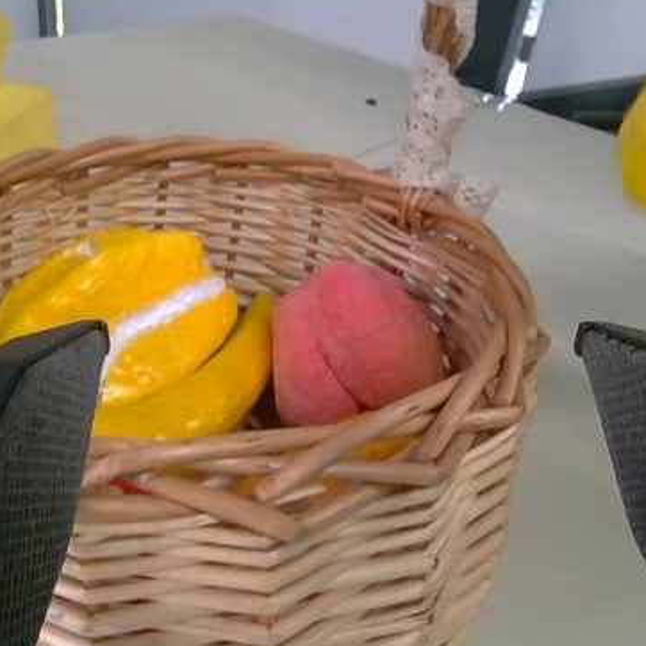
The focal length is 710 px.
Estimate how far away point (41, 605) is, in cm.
7.7
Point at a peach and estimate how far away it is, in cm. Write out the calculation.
Position in the image: (356, 343)
Opposite edges: (273, 360), (425, 314)
Span in the image = sqrt((425 - 273)**2 + (360 - 314)**2) = 159 px
Real span ~ 5.5 cm
Depth = focal length * real span / span in the image = 710 * 5.5 / 159 = 24.6 cm
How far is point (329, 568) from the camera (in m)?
0.15
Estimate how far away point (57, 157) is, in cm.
26.2
